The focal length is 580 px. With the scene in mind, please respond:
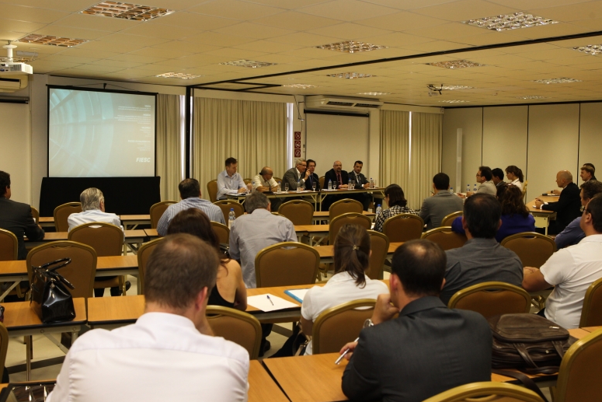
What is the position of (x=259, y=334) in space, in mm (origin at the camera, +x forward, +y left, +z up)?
(2510, 182, -579)

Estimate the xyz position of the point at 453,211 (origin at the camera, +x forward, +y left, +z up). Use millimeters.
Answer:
(6702, -1757, -126)

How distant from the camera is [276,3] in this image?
516cm

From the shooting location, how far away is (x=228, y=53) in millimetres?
7931

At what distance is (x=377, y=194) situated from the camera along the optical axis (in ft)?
41.6

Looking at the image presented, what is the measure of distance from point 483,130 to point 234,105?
289 inches

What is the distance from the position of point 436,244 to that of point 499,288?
965 millimetres

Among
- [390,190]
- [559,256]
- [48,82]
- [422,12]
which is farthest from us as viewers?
[48,82]

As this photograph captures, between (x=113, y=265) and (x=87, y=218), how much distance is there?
108 cm

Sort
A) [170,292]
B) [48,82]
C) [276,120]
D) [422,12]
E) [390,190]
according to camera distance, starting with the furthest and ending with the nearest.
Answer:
1. [276,120]
2. [48,82]
3. [390,190]
4. [422,12]
5. [170,292]

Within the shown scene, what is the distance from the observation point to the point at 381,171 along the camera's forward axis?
1619 cm

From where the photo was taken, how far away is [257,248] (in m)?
4.79

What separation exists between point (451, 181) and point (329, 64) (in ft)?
30.8

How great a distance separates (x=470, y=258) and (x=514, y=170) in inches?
316

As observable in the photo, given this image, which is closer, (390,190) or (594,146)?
(390,190)

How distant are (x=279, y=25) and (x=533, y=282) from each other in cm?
383

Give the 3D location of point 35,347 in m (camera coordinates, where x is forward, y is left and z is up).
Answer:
(4.86, 2.23, -1.23)

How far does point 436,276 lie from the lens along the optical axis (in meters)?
2.10

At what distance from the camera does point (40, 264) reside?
432cm

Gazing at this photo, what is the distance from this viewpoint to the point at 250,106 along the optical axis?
44.7 ft

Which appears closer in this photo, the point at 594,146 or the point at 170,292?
the point at 170,292

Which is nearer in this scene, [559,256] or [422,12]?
[559,256]

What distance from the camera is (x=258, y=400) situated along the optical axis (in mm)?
2100
